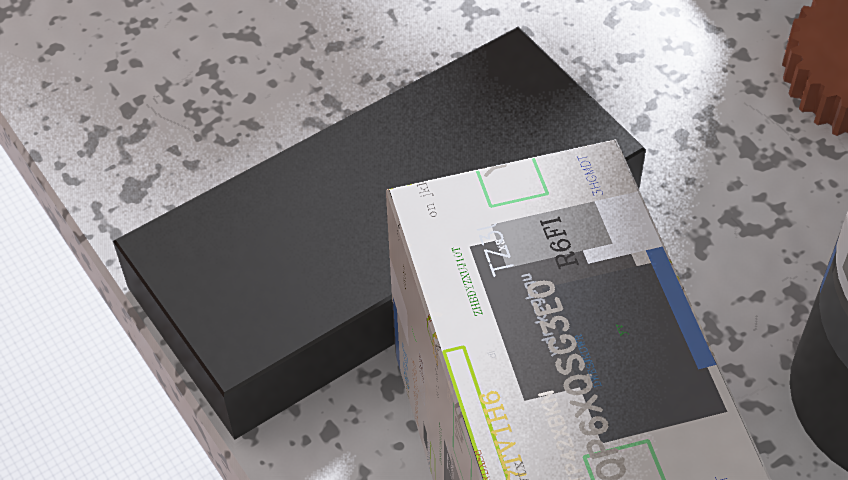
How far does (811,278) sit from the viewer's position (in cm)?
42.1

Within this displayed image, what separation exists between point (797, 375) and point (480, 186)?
11.2 cm

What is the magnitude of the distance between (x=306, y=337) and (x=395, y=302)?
26 mm

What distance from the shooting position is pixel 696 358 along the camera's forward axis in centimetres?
31.5

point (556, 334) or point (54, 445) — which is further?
point (54, 445)

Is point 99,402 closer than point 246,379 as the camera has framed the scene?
No

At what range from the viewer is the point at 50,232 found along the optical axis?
1530 millimetres

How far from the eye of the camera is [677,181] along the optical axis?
17.43 inches

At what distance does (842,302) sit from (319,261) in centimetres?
14.0

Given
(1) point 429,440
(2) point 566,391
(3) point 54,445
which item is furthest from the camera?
(3) point 54,445

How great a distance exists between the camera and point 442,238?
335 millimetres

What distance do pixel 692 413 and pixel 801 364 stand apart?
9.1 cm

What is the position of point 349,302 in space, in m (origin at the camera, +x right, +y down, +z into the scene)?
(-0.020, 0.017, 0.388)

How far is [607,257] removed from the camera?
331 millimetres

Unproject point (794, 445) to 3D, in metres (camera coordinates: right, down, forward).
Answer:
(0.101, 0.056, 0.388)

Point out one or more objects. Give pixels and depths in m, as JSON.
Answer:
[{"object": "box", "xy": [315, 226], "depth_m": 0.403}]

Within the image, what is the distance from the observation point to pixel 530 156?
417mm

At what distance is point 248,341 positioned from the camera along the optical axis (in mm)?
381
